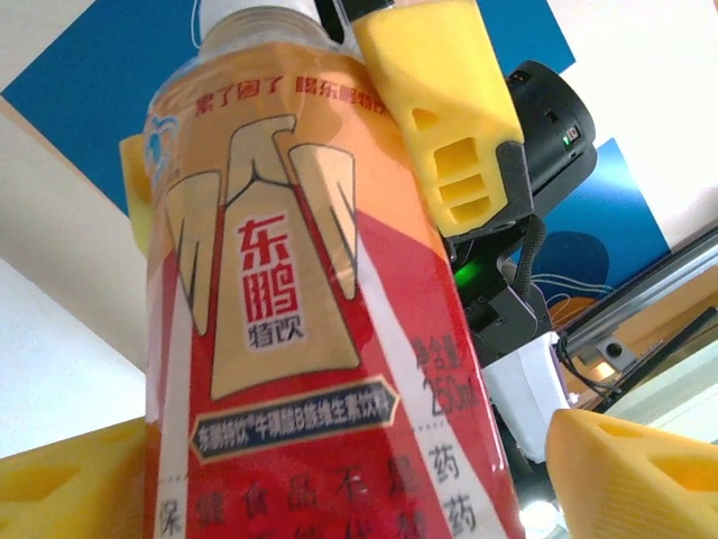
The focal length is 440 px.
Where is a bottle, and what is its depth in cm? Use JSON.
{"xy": [318, 404], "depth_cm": 5.6}
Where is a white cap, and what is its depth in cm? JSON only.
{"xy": [210, 16], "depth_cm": 10.1}
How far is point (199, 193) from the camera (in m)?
0.068
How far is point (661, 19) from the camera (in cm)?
57.2
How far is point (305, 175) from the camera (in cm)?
6.6
